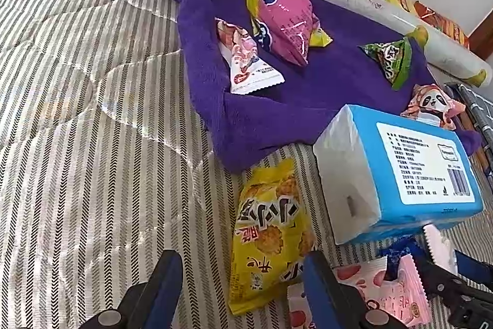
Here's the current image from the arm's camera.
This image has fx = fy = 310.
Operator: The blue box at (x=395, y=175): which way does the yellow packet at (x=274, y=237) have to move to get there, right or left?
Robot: right
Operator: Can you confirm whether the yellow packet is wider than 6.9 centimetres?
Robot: no
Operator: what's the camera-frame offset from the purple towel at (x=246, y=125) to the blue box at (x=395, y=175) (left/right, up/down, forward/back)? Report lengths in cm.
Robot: right by 9.9 centimetres, down by 3.3 centimetres, back by 1.4 centimetres
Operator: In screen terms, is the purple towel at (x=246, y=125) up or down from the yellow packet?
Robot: up
